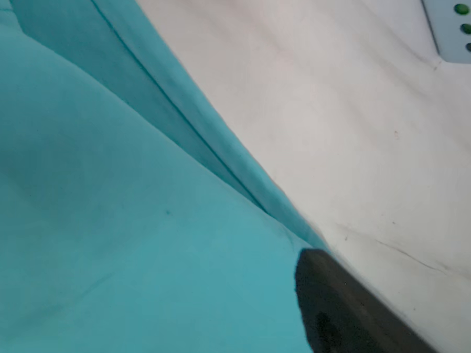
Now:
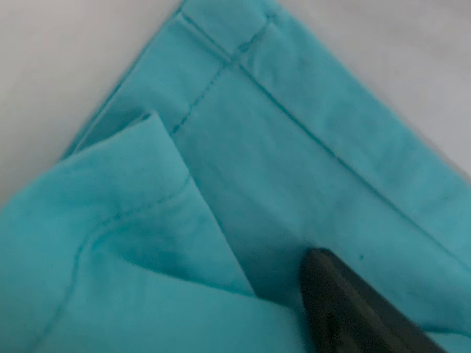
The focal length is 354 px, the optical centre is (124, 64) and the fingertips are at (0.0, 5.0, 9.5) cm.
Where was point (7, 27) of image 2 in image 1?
out of view
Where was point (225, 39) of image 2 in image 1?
out of view
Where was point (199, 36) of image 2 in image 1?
out of view
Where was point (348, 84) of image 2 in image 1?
out of view
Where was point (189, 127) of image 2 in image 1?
out of view
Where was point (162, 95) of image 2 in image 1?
out of view
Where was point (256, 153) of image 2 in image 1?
[68, 18]
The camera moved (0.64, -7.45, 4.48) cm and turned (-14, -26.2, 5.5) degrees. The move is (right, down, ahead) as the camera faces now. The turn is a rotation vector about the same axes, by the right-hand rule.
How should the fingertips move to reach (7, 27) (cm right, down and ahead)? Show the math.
Match in image 1: out of view, so can't triangulate
Depth: about 8.2 cm
Right of the camera = (x - centre x) * depth / focal length = (7 - 124) * 8.2 / 354 = -2.7 cm
Down from the camera = (y - centre y) * depth / focal length = (27 - 64) * 8.2 / 354 = -0.9 cm
From the fingertips = (right, down, depth) - fingertips = (-2.7, -0.9, 8.2) - (0.0, 5.0, 9.5) = (-2.7, -5.9, -1.3) cm
Between the fingers? no
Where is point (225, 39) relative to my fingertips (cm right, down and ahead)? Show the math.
Match in image 1: out of view, so can't triangulate
Depth: about 8.1 cm
Right of the camera = (x - centre x) * depth / focal length = (225 - 124) * 8.1 / 354 = 2.3 cm
Down from the camera = (y - centre y) * depth / focal length = (39 - 64) * 8.1 / 354 = -0.6 cm
From the fingertips = (right, down, depth) - fingertips = (2.3, -0.6, 8.1) - (0.0, 5.0, 9.5) = (2.3, -5.6, -1.4) cm
Between the fingers? no
